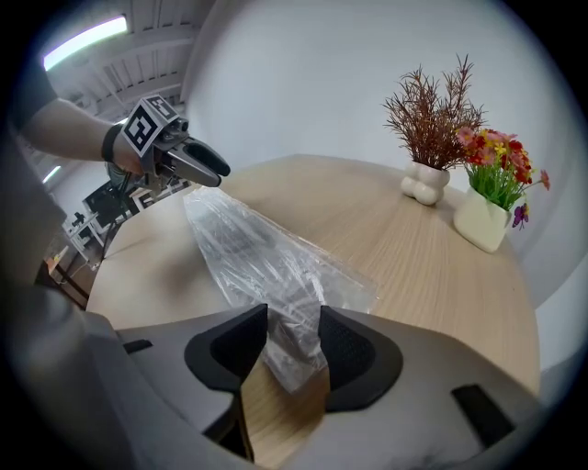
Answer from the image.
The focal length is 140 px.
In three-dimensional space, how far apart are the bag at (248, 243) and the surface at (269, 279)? I get 2.1 inches.
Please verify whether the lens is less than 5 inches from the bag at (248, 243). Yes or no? no
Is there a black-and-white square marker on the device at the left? Yes, there is.
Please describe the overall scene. A clear plastic item lies across a light wooden table, with a gripper's dark fingers in the foreground. At the left, a person's arm extends a second gripper bearing black-and-white markers over the table. Two white vases with plants stand at the right, and part of a room with ceiling lights is visible in the background.
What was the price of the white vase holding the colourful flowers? The photo cannot tell.
